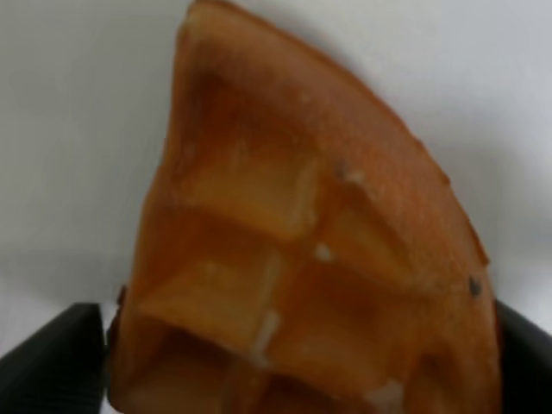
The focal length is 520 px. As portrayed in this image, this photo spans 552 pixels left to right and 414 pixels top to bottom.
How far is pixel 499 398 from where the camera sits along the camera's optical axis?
0.090m

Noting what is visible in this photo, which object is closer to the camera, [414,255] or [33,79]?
[414,255]

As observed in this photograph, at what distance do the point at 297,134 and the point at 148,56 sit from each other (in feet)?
0.154

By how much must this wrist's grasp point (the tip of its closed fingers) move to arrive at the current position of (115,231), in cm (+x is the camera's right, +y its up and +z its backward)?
(-4.1, 2.4, -0.4)

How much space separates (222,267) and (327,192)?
0.074 ft

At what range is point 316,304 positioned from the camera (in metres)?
0.085

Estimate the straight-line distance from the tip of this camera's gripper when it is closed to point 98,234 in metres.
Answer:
0.051

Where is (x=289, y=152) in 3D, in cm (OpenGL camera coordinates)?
(0.2, 0.9, -8.2)

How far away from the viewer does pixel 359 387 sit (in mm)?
83

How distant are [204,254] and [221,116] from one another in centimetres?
2.3

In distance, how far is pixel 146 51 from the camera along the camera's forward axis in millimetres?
110

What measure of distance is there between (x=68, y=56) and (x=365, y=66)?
0.205 feet

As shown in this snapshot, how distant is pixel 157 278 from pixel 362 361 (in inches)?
1.45

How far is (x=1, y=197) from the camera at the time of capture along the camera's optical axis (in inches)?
4.94

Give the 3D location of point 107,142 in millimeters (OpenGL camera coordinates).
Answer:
(-38, 14, -118)

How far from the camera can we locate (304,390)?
88 mm

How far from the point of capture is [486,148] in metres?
0.108

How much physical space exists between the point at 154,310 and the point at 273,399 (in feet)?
0.083

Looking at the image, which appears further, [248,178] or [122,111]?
[122,111]

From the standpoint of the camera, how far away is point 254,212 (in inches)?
3.27

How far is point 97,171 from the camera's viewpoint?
0.120 m

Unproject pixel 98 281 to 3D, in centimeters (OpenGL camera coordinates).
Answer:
(-4.4, -1.8, -13.0)

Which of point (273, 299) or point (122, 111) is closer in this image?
point (273, 299)

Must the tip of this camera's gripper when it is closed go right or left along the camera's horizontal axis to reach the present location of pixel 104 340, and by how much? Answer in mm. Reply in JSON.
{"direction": "left", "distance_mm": 40}
